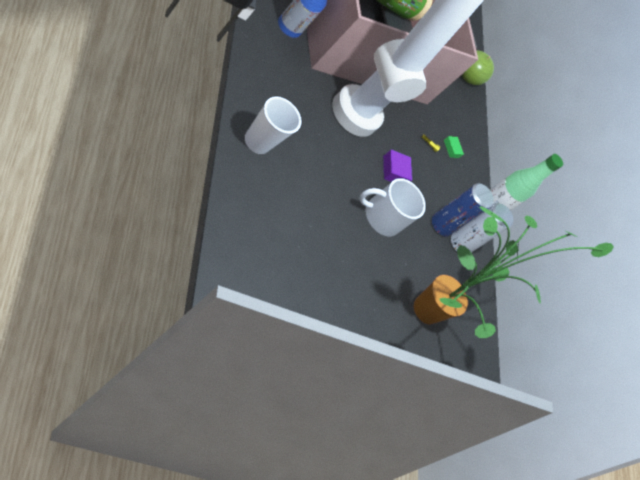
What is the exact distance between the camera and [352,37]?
71.56 inches

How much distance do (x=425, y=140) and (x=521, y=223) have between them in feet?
1.74

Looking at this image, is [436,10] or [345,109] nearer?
[436,10]

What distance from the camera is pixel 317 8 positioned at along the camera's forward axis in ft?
6.01

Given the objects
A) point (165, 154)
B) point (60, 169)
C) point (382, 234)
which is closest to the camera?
point (382, 234)

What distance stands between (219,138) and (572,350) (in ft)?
3.09

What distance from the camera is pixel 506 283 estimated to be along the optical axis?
2356 mm

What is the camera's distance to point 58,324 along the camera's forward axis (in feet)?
6.72

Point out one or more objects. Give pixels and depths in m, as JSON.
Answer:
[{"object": "bottle", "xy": [524, 182], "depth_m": 1.846}, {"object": "mug", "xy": [386, 210], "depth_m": 1.746}]

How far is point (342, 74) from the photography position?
75.57 inches

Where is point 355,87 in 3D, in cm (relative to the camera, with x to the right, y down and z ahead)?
(7.2, -30.7, 188.4)

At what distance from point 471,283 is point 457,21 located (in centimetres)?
46.0

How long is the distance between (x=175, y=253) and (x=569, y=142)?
101.6cm

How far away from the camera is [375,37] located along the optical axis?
5.987 feet

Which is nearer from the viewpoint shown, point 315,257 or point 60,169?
point 315,257

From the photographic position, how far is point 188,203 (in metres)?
2.39

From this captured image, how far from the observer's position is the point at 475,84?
214.3cm

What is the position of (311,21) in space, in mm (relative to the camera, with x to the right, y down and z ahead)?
(-17, -438, 1873)
